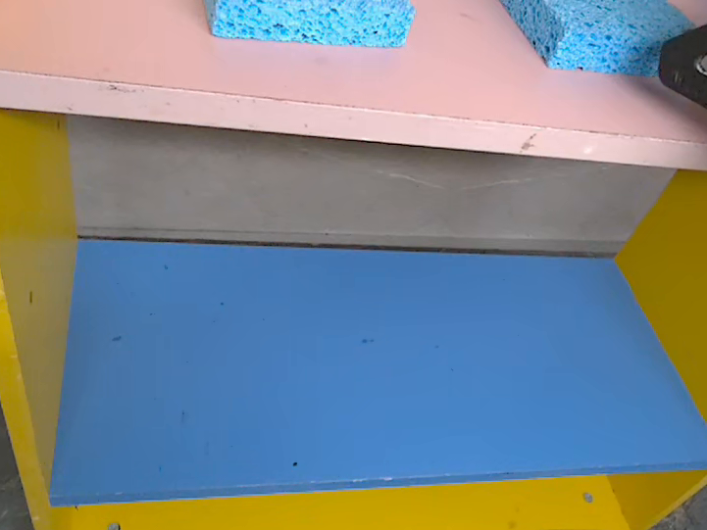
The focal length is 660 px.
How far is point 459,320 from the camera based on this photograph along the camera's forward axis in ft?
1.791

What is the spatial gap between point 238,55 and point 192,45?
0.052 feet

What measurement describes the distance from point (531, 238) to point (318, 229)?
11.66 inches

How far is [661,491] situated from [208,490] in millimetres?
402

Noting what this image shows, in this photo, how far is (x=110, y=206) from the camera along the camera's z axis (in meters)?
0.713

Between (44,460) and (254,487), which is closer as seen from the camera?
(44,460)

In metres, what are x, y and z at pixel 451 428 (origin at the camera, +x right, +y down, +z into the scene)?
(0.069, 0.111, 0.473)

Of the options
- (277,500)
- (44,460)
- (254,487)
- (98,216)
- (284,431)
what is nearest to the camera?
(44,460)

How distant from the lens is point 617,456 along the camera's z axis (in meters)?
0.494

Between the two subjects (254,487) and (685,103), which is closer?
(685,103)

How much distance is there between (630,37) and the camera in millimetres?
284

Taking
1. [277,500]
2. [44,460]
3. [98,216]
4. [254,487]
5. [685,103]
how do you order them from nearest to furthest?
[685,103] < [44,460] < [254,487] < [277,500] < [98,216]

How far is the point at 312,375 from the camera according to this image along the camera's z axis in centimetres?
47.5

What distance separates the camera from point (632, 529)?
60.6 centimetres

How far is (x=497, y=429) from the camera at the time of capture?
483mm

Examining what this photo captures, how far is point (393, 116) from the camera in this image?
231 mm

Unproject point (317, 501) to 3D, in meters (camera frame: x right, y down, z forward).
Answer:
(-0.032, 0.190, 0.553)

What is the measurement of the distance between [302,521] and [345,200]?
0.365m

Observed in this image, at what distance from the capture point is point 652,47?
0.289m

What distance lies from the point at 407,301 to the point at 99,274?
24.4 centimetres

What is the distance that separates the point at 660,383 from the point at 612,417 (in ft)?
0.219

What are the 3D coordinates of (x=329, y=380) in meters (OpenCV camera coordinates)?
(-0.018, 0.079, 0.475)
